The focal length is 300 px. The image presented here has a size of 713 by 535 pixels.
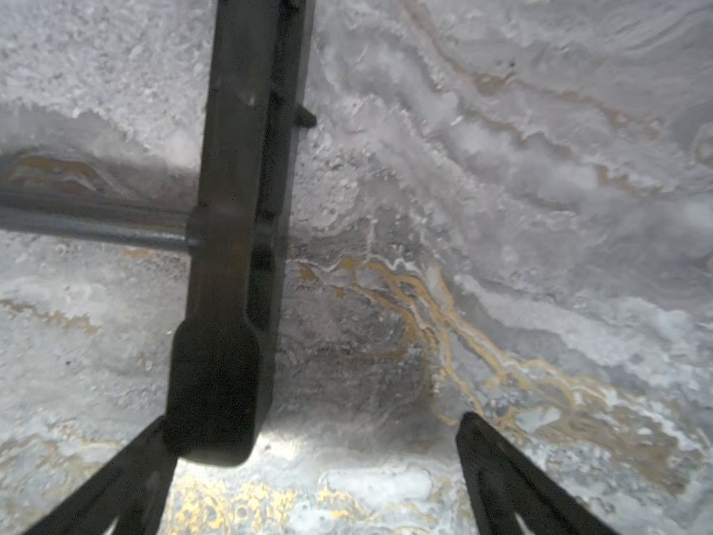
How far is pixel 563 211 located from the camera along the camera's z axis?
119mm

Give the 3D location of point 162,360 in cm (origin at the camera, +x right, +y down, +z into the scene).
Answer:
(-7.1, 3.2, 10.2)

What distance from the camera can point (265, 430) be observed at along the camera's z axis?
0.357 ft

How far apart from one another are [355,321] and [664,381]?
4.60 inches

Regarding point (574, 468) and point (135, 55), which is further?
point (574, 468)

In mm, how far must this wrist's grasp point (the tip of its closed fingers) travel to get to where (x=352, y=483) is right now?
33

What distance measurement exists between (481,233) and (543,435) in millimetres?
75

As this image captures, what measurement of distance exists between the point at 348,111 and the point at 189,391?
0.098m

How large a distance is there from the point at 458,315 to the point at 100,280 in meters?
0.131

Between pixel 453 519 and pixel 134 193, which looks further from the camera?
pixel 453 519

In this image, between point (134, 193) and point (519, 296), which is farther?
point (519, 296)

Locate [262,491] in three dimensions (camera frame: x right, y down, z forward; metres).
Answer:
(-0.036, 0.078, 0.110)

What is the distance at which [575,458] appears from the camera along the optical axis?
0.124 meters

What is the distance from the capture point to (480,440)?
9.7cm

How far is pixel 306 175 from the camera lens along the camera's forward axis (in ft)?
0.346

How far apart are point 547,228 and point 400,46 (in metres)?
0.081

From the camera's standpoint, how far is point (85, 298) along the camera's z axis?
97 millimetres

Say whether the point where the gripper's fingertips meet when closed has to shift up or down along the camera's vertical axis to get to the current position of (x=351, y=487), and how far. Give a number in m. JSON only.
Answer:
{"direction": "down", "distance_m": 0.028}

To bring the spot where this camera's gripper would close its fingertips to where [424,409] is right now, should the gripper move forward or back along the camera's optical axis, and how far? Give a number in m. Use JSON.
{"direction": "forward", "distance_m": 0.021}

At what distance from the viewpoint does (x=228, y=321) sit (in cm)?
7.9

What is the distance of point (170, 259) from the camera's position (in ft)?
0.331

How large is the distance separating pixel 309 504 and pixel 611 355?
12.4 centimetres

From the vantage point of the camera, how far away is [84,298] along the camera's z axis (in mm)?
97

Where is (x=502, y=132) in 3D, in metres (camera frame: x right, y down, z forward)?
(0.052, -0.046, 0.114)

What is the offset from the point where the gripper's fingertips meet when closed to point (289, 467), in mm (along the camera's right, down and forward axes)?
(-14, 20, 15)
